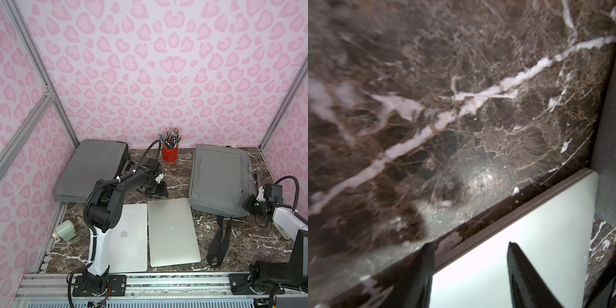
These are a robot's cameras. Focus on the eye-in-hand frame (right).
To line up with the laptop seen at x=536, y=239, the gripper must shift right.
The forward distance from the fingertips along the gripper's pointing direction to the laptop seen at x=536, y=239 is 1.4 in.
